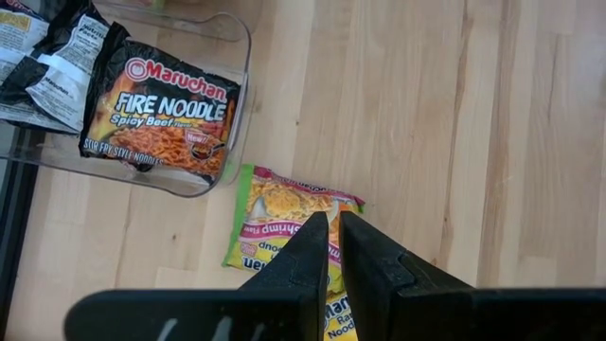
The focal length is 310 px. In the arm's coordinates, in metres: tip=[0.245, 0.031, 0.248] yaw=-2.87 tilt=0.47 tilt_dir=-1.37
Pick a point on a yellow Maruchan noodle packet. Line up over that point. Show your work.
Yellow Maruchan noodle packet: at (278, 202)
Spot straight below the gripper: (308, 216)
Offset right in the picture ≈ -0.033 m
Offset up in the picture ≈ 0.015 m
Picture right, in the arm's axes = (cos(yaw), sin(yaw)) = (cos(-2.87), sin(-2.87)) = (-0.963, -0.268)
Picture up, in the arm's axes = (-sin(yaw), cos(yaw)) = (0.268, -0.963)
Move = offset right · picture right + offset up · picture up = -0.033 · (-0.963, -0.268) + 0.015 · (0.268, -0.963) = (0.036, -0.006) m
New position = tip + move = (0.245, 0.031) + (0.036, -0.006) = (0.281, 0.025) m
Length of the move = √(0.036² + (-0.006)²) = 0.036 m
Already lined up (within 0.02 m)? 0.036 ≥ 0.02, so no
